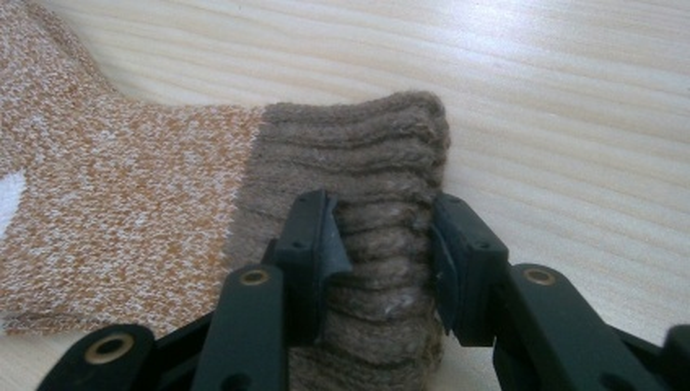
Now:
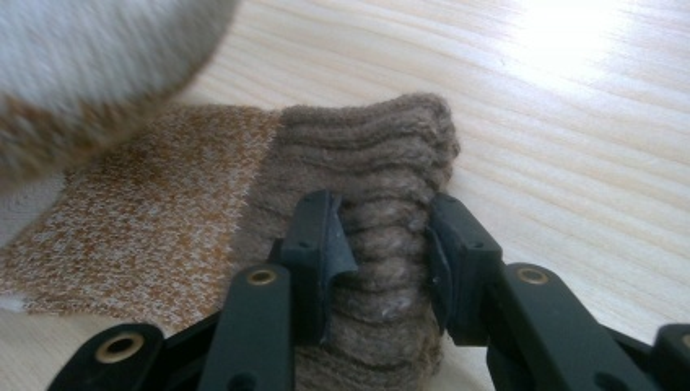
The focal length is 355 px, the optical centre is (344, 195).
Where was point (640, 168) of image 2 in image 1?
[317, 69]
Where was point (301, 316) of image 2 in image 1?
on the gripper
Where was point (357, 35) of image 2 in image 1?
out of view
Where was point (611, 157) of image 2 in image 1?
[299, 64]
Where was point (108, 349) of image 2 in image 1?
on the gripper
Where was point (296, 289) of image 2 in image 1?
on the gripper
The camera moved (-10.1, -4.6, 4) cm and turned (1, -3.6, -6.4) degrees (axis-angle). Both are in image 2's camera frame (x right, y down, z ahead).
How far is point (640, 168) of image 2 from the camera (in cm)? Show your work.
Match in image 1: (317, 69)
Lens distortion: small
Without the rotation = (317, 69) rotated by (-1, 3.6, 6.4) degrees = (353, 75)
Disparity in x = 353 − 640 = -287 px
Pixels from centre = 353 − 344 = 9 px
Depth = (focal length × move right − pixels from centre × move ahead) / disparity = (355 × (-10.1) − 9 × 4) / (-287) = (-3585.5 − 36) / (-287) = -3621.5 / (-287) = 12.6 cm
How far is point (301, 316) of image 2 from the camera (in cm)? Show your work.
Match in image 1: it moves with the camera, so can't triangulate
Depth by eye ≈ 7.4 cm
